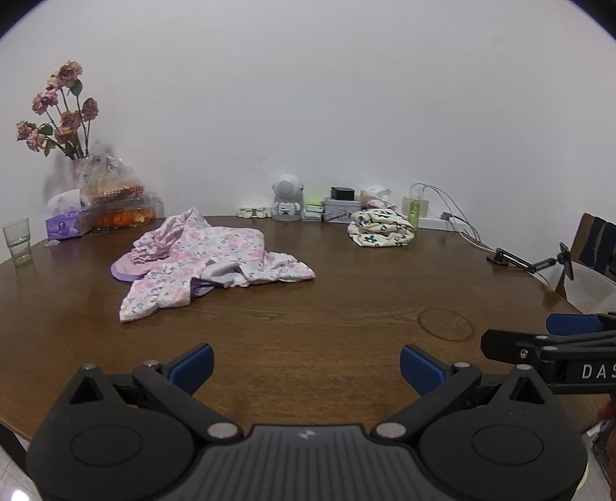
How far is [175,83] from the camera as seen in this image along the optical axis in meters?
0.676

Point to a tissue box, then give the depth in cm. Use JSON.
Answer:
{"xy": [65, 226], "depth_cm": 60.1}

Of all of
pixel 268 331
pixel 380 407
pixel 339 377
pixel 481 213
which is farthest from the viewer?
pixel 481 213

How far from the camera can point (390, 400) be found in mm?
216

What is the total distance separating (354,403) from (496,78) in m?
1.088

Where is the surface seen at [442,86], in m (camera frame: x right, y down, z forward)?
(0.428, -0.605, 0.678)

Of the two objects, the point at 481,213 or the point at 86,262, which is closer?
the point at 86,262

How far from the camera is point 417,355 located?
125 mm

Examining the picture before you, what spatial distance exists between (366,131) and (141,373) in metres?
0.846

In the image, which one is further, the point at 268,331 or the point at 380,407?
the point at 268,331

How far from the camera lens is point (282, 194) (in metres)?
0.767

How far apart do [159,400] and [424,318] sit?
0.329 meters

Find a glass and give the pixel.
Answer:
[17, 240]

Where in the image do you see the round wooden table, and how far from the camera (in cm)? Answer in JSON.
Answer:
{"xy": [346, 308], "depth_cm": 35.5}

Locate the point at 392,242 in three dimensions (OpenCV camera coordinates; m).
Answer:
(0.187, -0.078, 0.604)

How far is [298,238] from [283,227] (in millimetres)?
100

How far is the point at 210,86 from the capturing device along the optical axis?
0.691m

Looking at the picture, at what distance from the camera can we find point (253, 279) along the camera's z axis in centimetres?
39.3

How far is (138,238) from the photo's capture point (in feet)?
2.022

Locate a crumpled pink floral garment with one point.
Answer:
(208, 258)

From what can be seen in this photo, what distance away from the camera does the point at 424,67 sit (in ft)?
2.155
